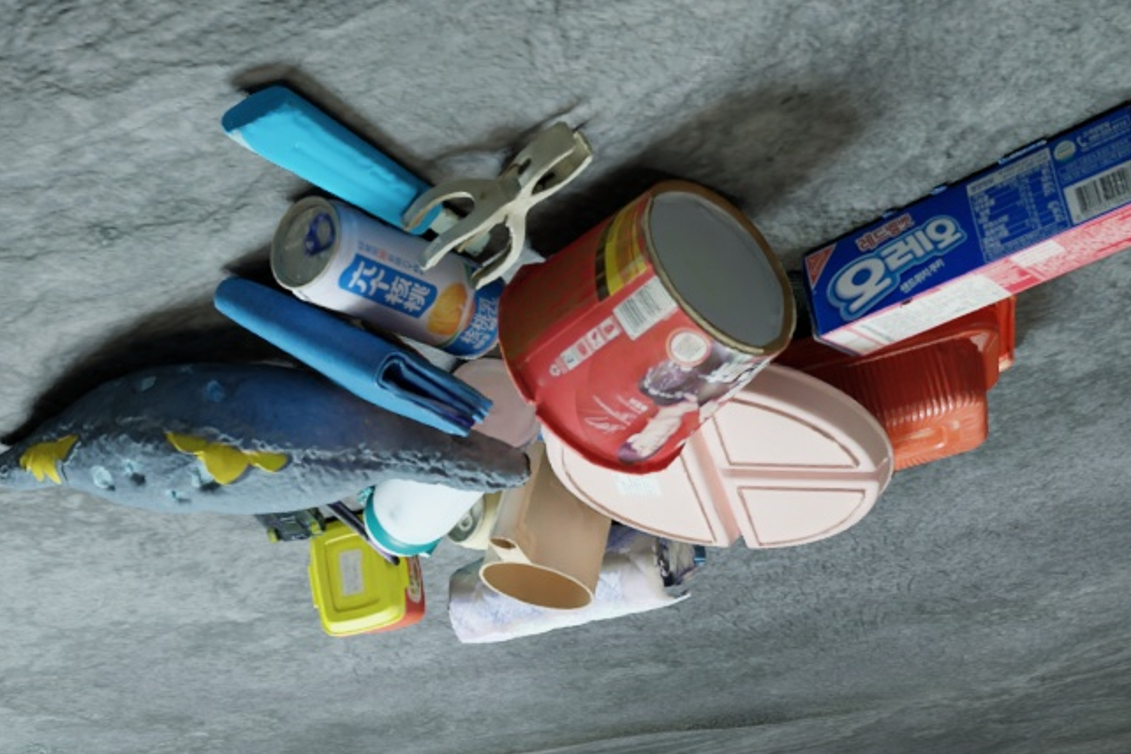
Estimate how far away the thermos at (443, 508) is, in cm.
111.5
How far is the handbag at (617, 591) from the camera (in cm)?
133.7
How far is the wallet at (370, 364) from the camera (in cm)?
88.6
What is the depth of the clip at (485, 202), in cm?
81.8
